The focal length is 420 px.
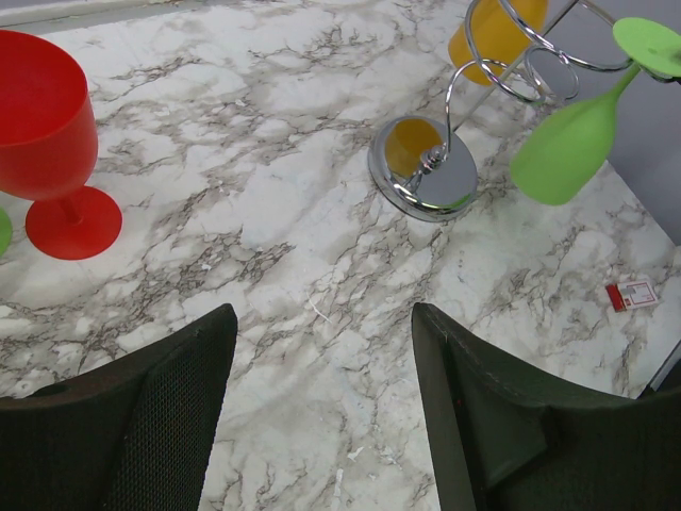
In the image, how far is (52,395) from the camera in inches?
2.77

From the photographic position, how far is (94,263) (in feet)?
1.202

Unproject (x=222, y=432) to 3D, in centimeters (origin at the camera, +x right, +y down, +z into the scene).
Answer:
(-10.3, 14.5, 35.2)

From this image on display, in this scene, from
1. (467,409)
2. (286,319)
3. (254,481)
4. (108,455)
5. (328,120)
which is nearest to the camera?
(108,455)

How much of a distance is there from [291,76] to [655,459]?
0.549m

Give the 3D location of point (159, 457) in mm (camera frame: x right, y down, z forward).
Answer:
(-38, 40, 85)

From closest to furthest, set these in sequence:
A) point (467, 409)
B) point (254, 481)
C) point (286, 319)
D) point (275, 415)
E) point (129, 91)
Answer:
point (467, 409)
point (254, 481)
point (275, 415)
point (286, 319)
point (129, 91)

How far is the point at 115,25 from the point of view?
462 millimetres

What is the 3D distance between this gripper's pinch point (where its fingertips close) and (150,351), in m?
0.064

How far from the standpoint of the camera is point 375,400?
0.406m

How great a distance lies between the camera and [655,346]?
1.843 feet

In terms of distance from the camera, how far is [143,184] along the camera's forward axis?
40.7 centimetres

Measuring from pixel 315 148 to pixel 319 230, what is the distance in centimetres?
10.6

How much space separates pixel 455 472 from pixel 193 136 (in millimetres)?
435

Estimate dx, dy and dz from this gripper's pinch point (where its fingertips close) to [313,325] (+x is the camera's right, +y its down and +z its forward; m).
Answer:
(-0.023, 0.045, 0.264)

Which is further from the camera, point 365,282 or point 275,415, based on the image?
point 365,282

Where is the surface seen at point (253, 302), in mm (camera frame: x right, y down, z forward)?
(-87, 40, 401)

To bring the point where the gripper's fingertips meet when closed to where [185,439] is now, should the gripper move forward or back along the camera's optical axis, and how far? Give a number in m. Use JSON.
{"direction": "back", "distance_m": 0.050}

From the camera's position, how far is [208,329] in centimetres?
11.7

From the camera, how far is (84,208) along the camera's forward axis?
14.81 inches

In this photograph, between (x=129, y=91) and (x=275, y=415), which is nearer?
(x=275, y=415)

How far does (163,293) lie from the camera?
37.7 centimetres

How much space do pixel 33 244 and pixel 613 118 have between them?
53.9 cm

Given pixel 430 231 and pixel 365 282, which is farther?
pixel 430 231

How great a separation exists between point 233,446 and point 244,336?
94mm

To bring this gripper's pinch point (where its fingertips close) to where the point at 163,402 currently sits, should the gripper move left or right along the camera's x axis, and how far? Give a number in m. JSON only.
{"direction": "left", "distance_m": 0.031}

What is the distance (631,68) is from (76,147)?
42.6 centimetres
